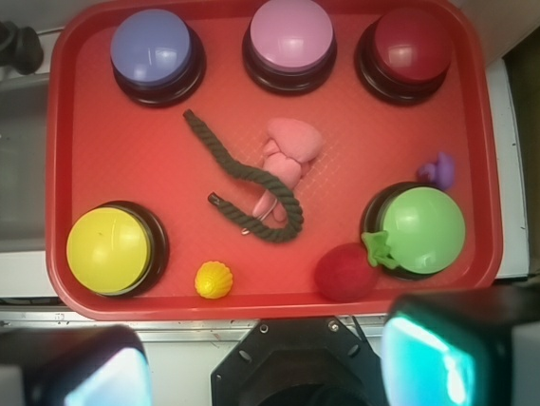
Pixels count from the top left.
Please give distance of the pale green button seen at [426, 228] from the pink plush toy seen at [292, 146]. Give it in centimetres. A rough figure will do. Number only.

13

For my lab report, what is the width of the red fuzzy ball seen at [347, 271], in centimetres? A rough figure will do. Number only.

5

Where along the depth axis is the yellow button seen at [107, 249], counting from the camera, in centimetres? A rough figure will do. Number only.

25

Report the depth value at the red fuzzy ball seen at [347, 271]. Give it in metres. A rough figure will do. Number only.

0.26

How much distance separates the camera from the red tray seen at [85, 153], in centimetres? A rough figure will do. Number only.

29

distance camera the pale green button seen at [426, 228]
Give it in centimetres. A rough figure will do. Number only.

26

